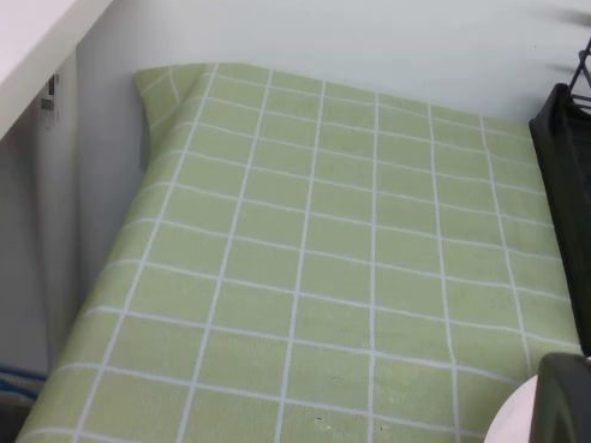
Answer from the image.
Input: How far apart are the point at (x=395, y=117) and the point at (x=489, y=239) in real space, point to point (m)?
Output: 0.167
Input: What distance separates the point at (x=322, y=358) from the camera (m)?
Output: 0.422
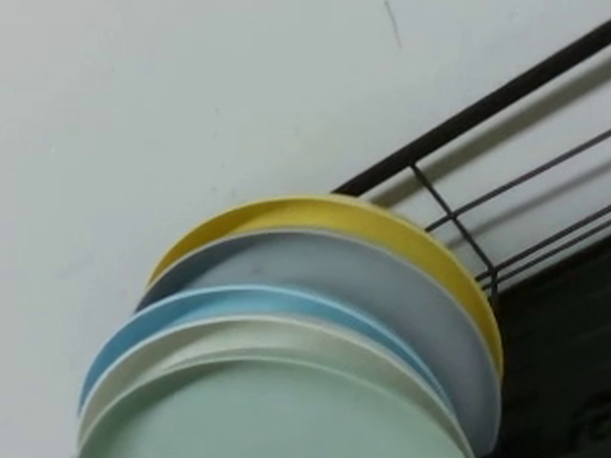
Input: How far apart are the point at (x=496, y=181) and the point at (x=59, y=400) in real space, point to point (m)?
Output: 0.361
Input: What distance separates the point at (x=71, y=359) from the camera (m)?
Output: 0.825
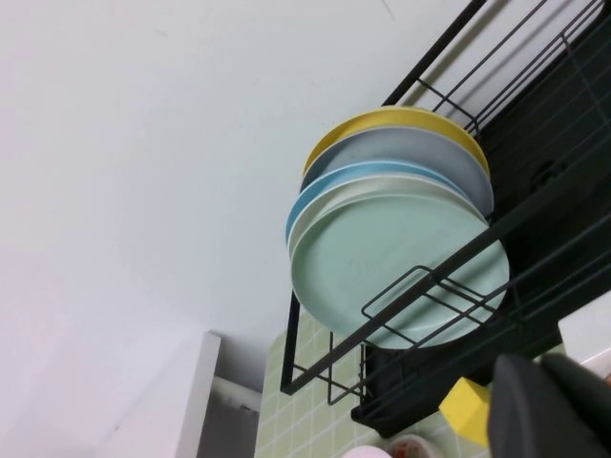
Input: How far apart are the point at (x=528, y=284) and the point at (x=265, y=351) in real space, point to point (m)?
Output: 0.673
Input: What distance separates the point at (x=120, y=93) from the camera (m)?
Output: 0.707
